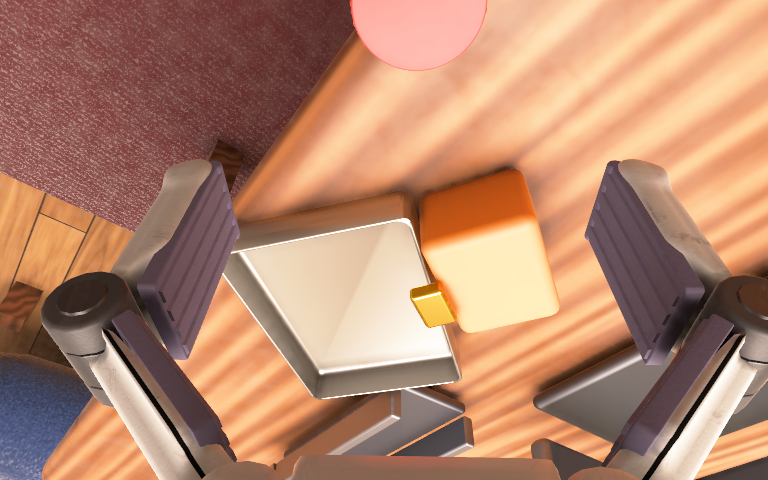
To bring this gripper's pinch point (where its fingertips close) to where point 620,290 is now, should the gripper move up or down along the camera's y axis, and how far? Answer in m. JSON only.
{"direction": "down", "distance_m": 0.023}

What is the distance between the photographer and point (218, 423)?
0.259 ft

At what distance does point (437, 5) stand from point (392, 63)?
0.03 m

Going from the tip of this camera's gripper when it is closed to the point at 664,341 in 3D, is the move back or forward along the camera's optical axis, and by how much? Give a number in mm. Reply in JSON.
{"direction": "back", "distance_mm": 32}

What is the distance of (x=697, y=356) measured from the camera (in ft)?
0.27

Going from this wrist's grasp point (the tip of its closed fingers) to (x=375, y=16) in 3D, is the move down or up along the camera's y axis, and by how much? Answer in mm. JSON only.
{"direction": "up", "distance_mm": 89}

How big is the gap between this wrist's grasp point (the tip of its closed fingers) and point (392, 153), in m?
0.19

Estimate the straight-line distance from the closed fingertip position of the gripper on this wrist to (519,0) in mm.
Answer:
170

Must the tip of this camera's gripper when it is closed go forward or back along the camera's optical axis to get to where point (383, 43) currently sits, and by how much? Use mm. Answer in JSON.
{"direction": "forward", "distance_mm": 100}

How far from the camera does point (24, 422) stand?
1.40m

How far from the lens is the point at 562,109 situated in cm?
29.5

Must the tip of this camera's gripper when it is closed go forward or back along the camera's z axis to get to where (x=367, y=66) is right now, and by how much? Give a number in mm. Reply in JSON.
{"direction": "forward", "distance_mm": 145}

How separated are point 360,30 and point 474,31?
52mm

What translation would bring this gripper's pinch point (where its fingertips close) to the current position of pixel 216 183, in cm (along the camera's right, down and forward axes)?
(-4.8, -0.3, -1.1)

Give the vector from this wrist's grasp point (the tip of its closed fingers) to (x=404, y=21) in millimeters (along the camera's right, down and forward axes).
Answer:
(2, -87, 93)

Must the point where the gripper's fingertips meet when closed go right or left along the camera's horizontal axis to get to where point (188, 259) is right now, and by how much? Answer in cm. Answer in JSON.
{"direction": "left", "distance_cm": 5.0}

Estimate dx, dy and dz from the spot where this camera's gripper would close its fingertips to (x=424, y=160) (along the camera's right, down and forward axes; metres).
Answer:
(0.018, -0.039, 0.185)

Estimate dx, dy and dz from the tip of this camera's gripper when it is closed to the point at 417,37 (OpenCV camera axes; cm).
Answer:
(0.8, -8.2, 9.8)

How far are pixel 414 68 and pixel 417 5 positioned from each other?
0.095ft

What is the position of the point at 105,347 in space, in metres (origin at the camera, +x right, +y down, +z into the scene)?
(-0.051, 0.020, 0.093)
